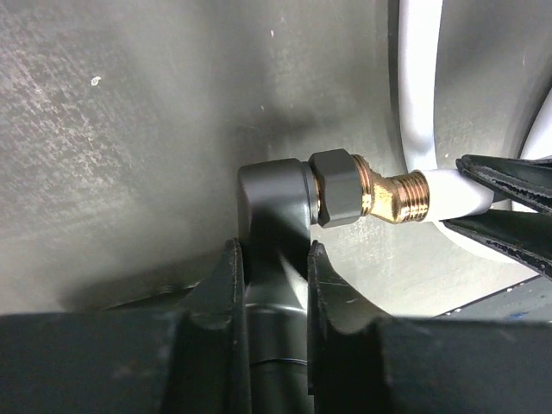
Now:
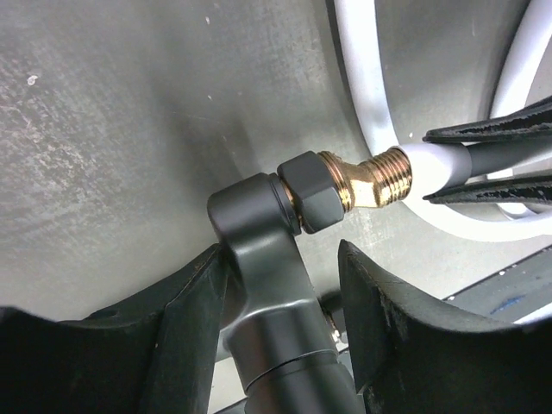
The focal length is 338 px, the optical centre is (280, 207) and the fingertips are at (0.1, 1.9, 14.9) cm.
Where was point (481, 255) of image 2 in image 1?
[493, 273]
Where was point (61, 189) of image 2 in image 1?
[107, 186]
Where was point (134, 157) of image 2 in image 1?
[181, 160]
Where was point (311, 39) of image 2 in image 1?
[368, 57]
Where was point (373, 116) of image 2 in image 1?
[416, 147]
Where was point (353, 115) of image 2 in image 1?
[397, 134]
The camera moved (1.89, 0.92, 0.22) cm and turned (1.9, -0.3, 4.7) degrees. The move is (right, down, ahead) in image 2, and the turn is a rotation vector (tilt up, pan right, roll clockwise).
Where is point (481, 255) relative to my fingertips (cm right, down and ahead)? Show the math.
Match in image 1: (493, 273)
Lens distortion: small
With the camera's turn undone = (493, 273) rotated by (-1.9, 0.3, -4.7) degrees = (502, 267)
Parallax in x = 502 − 481 = 21 px
Pixels from centre = 502 − 280 = 222 px
Depth = (focal length × move right − pixels from centre × move ahead) ÷ parallax = (338 × 1.89 − 222 × 0.22) ÷ 21 = (638.82 − 48.84) ÷ 21 = 589.98 ÷ 21 = 28.1 cm
Right of the camera ≈ 16.9 cm
Down from the camera ≈ 4.1 cm
Offset = (right, down, depth) − fingertips = (16.9, 4.1, 28.1) − (0.1, 1.9, 14.9) = (16.8, 2.2, 13.2) cm
Between the fingers? no
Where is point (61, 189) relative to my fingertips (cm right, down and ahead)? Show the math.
Match in image 1: (107, 186)
Lens distortion: small
With the camera's turn undone = (107, 186) rotated by (-1.9, 0.3, -4.7) degrees = (109, 211)
Parallax in x = 109 − 61 = 48 px
Pixels from centre = 109 − 280 = -171 px
Depth = (focal length × move right − pixels from centre × move ahead) ÷ parallax = (338 × 1.89 − (-171) × 0.22) ÷ 48 = (638.82 − (-37.62)) ÷ 48 = 676.44 ÷ 48 = 14.1 cm
Right of the camera = (x − centre x) × depth ÷ focal length = (61 − 280) × 14.1 ÷ 338 = -9.1 cm
Down from the camera = (y − centre y) × depth ÷ focal length = (189 − 207) × 14.1 ÷ 338 = -0.8 cm
Offset = (right, down, depth) − fingertips = (-9.1, -0.8, 14.1) − (0.1, 1.9, 14.9) = (-9.2, -2.7, -0.8) cm
Between the fingers? no
